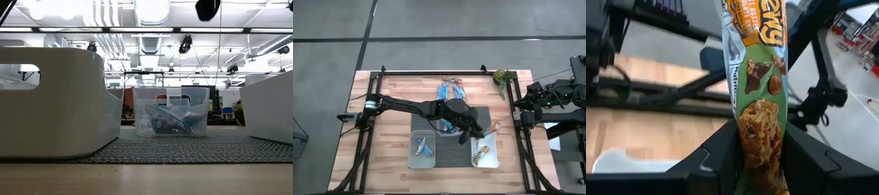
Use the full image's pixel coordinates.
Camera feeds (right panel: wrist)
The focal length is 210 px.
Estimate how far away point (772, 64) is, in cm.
8.3
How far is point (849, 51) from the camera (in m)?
5.230
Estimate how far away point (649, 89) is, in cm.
44.5
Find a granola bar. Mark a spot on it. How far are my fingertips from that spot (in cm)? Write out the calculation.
Where the fingertips would meet: at (758, 129), depth: about 11.0 cm
Granola bar: at (757, 158), depth: about 8.6 cm
Forward = object depth - fingertip depth = 8.6 - 11.0 = -2.4 cm
Right of the fingertips: about -0.2 cm
Down from the fingertips: about 0.8 cm
Total distance = sqrt(forward^2 + right^2 + down^2) = sqrt((-2.4)^2 + (-0.2)^2 + 0.8^2) = 2.5 cm
